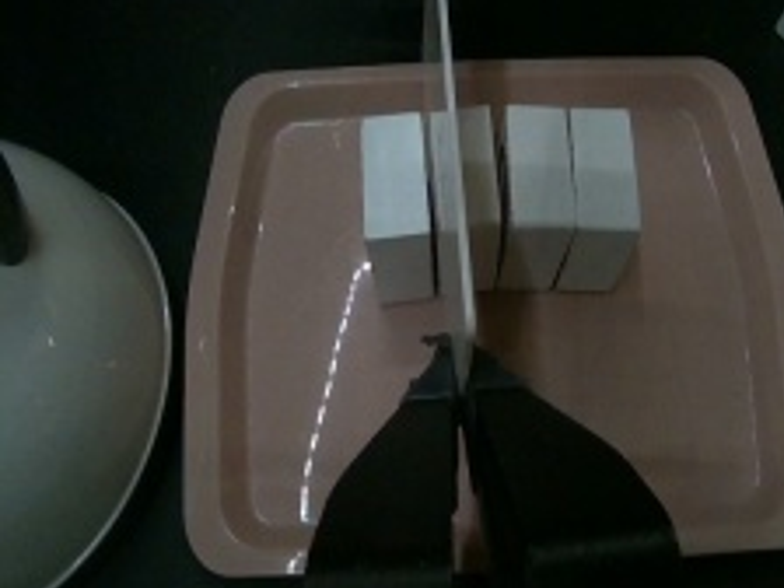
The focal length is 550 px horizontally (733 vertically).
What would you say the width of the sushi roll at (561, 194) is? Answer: Around 20 millimetres, I'd say.
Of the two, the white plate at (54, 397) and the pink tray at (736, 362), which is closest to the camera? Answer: Closer: the white plate
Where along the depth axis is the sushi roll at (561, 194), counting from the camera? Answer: 171 millimetres from the camera.
